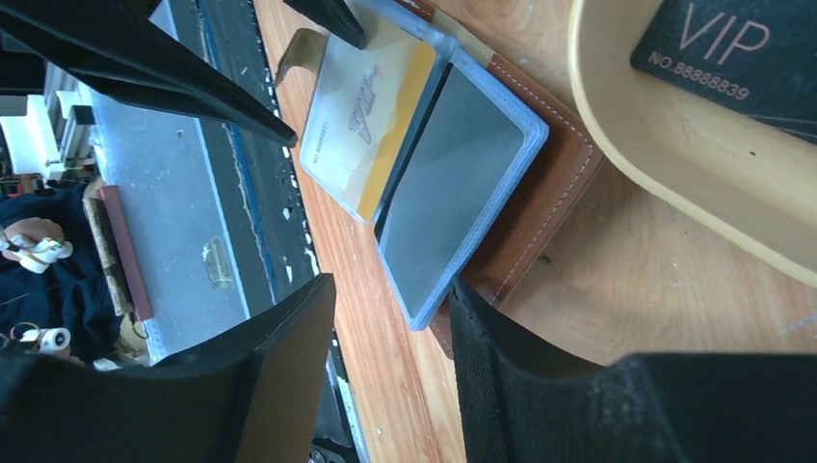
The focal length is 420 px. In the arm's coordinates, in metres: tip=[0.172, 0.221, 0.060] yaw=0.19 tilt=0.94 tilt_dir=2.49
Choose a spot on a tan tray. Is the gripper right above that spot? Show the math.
Tan tray: at (730, 169)
Where the gripper would land: (420, 272)
Error right in the picture ≈ 0.090 m
Error up in the picture ≈ 0.043 m
Picture right, in the arm's axes = (cos(yaw), sin(yaw)) = (cos(0.19), sin(0.19)) = (0.982, 0.189)
Picture up, in the arm's axes = (-sin(yaw), cos(yaw)) = (-0.189, 0.982)
Move = error right · picture right + error up · picture up = 0.090 · (0.982, 0.189) + 0.043 · (-0.189, 0.982) = (0.080, 0.059) m
Goal = tip + move = (0.172, 0.221) + (0.080, 0.059) = (0.252, 0.280) m
Distance to move = √(0.080² + 0.059²) = 0.099 m
Lined up (within 0.02 m)? 0.099 ≥ 0.02, so no
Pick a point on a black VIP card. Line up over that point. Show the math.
Black VIP card: at (730, 48)
Where the gripper would land: (420, 272)
Error right in the picture ≈ 0.086 m
Error up in the picture ≈ 0.072 m
Picture right, in the arm's axes = (cos(yaw), sin(yaw)) = (cos(0.19), sin(0.19)) = (0.982, 0.189)
Picture up, in the arm's axes = (-sin(yaw), cos(yaw)) = (-0.189, 0.982)
Move = error right · picture right + error up · picture up = 0.086 · (0.982, 0.189) + 0.072 · (-0.189, 0.982) = (0.071, 0.087) m
Goal = tip + move = (0.172, 0.221) + (0.071, 0.087) = (0.243, 0.308) m
Distance to move = √(0.071² + 0.087²) = 0.112 m
Lined up already (within 0.02 m)? 0.112 ≥ 0.02, so no
